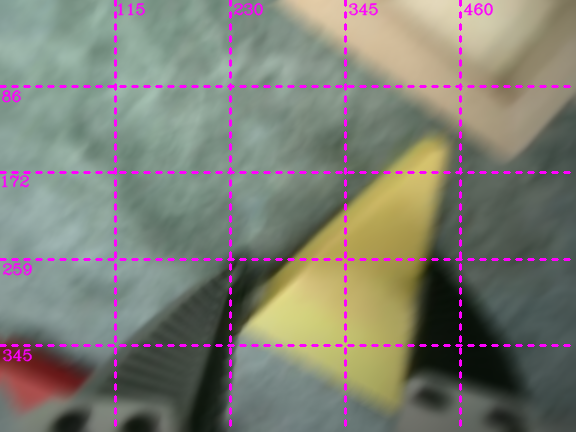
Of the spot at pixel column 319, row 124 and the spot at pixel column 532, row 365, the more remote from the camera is the spot at pixel column 532, row 365.
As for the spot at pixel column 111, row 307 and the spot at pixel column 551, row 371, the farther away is the spot at pixel column 551, row 371.
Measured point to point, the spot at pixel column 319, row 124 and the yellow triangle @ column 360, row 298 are 5.1 cm apart.
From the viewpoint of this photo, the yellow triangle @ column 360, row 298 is 11.7 cm away.
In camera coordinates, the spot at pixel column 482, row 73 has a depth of 9.2 cm.
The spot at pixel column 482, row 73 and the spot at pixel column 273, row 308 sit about 7.9 cm from each other.
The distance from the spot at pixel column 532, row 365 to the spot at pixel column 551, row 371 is 0.9 cm.
